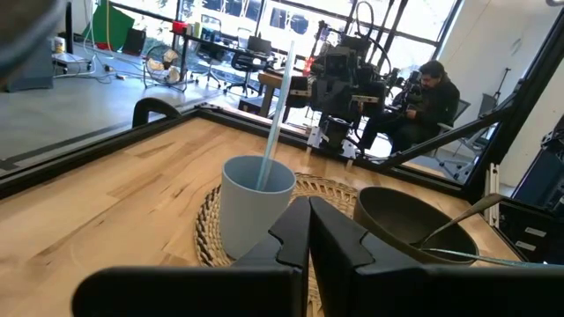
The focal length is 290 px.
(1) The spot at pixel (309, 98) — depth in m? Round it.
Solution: ~0.6 metres
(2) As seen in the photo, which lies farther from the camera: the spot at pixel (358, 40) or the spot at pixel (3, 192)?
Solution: the spot at pixel (358, 40)
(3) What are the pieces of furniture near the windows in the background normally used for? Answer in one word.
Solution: sitting
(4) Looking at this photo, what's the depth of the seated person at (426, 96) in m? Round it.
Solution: ~2.3 metres
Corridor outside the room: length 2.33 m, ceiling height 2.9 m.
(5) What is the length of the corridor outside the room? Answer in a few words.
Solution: 2.33 m
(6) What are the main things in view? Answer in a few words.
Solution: cup, dark bowl, woven mat, table, seated person, chairs, robot equipment
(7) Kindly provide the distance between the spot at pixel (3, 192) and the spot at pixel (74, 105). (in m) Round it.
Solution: ~3.1 metres
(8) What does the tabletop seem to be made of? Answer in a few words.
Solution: light wood
